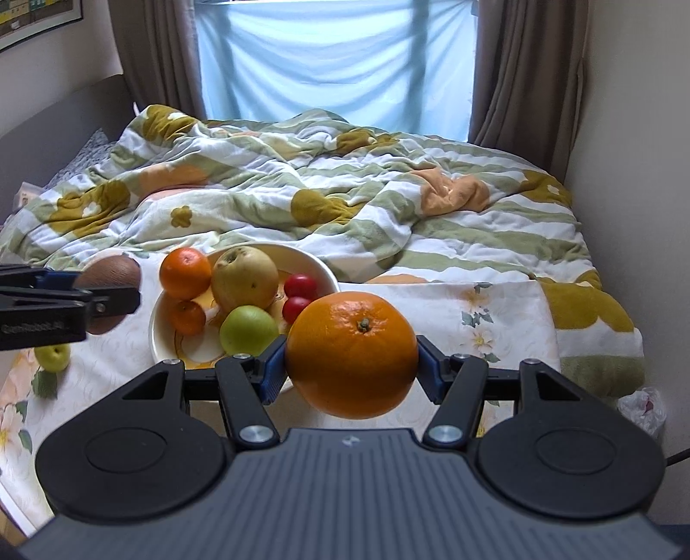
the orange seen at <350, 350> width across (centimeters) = 4.8
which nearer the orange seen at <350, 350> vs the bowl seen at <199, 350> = orange
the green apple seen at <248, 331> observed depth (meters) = 0.254
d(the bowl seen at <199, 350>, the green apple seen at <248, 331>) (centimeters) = 8.0
